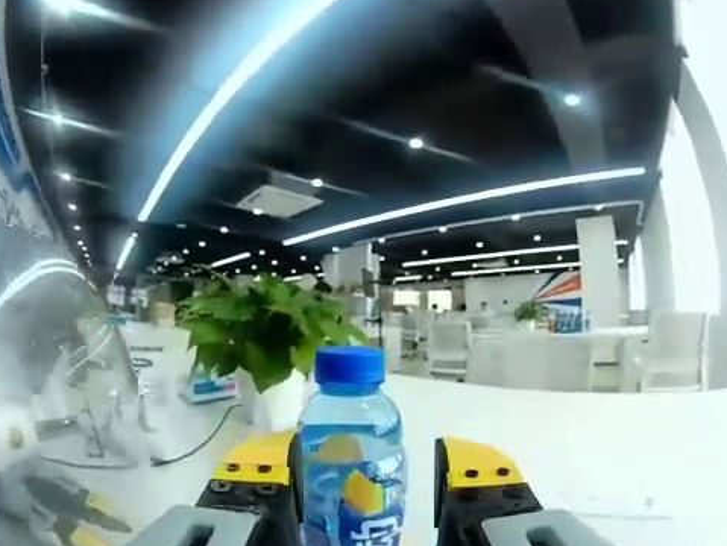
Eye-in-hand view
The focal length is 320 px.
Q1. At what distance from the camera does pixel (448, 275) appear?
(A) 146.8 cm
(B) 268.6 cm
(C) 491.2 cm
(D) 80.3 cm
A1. (C) 491.2 cm

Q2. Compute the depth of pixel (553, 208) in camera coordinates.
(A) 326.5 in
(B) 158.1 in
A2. (B) 158.1 in

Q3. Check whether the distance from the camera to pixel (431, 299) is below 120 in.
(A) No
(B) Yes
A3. (A) No

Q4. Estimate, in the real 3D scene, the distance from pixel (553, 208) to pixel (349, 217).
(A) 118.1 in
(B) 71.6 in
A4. (A) 118.1 in

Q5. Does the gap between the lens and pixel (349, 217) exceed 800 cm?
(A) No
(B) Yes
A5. (A) No

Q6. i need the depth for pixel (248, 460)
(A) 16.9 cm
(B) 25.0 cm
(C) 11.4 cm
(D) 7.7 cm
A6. (D) 7.7 cm

